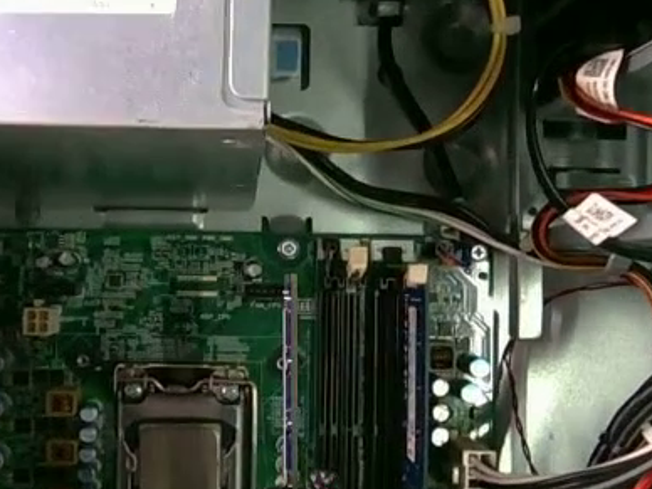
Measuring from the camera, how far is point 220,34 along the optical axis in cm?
11.1

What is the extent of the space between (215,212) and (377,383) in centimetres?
9.0

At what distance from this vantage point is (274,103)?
0.266 meters

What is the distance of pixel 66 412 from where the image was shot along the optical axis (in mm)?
232

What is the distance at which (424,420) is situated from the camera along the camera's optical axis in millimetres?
226

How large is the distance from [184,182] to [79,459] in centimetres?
12.2

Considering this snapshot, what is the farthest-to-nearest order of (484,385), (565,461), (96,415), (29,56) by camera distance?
(565,461)
(484,385)
(96,415)
(29,56)

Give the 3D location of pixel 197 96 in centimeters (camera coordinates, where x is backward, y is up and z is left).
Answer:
(-11.1, 2.5, 2.2)

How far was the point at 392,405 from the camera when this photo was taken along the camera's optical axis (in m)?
0.249

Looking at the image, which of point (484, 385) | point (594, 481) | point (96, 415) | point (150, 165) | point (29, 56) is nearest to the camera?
point (29, 56)

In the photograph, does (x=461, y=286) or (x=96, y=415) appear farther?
(x=461, y=286)

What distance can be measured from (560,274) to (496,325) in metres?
0.034

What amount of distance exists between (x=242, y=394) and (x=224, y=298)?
0.119 feet

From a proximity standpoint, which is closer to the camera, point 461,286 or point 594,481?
point 594,481

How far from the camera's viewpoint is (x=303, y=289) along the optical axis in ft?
0.830

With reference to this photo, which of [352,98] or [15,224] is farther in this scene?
[352,98]

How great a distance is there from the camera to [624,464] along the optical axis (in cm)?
21.0

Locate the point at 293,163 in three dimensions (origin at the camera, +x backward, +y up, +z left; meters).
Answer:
(-0.265, 0.032, 0.013)

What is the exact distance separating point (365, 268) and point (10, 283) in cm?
13.2

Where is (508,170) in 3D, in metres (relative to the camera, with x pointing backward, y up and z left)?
(-0.276, 0.030, -0.072)

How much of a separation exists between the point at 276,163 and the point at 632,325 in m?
0.160

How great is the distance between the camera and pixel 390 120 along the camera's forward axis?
0.271 meters

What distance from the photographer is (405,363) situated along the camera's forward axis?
24.2cm
